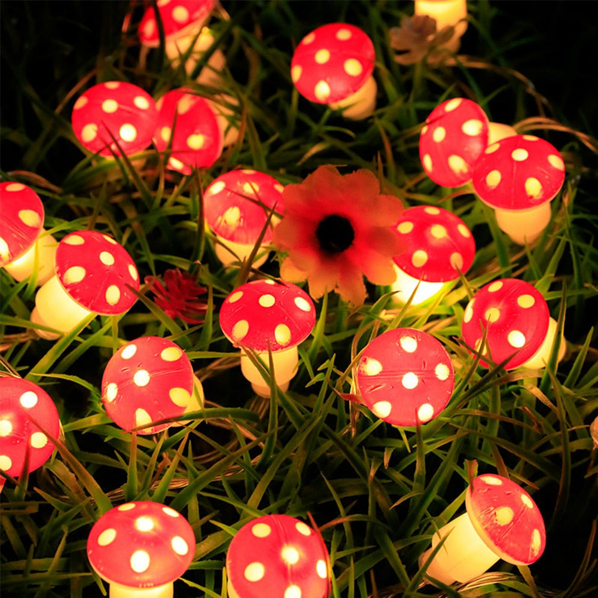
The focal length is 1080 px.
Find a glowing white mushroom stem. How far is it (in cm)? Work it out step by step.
Location: (458, 553)
Opposite edges: (426, 574), (481, 538)
Size in the image = sqrt((481 - 426)^2 + (574 - 538)^2) = 66 px
True size: about 1.9 cm
Depth = focal length * true size / size in the image = 1080 * 1.9 / 66 = 31.1 cm
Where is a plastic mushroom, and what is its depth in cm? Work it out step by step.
Location: (487, 532)
Opposite edges: (426, 575), (533, 500)
Size in the image = sqrt((533 - 426)^2 + (575 - 500)^2) = 131 px
True size: about 3.6 cm
Depth = focal length * true size / size in the image = 1080 * 3.6 / 131 = 29.7 cm
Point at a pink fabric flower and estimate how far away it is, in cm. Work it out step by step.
Location: (338, 233)
Opposite edges: (328, 166), (351, 302)
Size in the image = sqrt((351 - 328)^2 + (302 - 166)^2) = 138 px
True size: about 4.4 cm
Depth = focal length * true size / size in the image = 1080 * 4.4 / 138 = 34.4 cm
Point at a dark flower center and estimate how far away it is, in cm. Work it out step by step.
Location: (335, 234)
Opposite edges: (335, 214), (335, 253)
Size in the image = 253 - 214 = 39 px
True size: about 1.3 cm
Depth = focal length * true size / size in the image = 1080 * 1.3 / 39 = 36.0 cm
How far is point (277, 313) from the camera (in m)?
0.33
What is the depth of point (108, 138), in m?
0.39
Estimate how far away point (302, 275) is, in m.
0.35
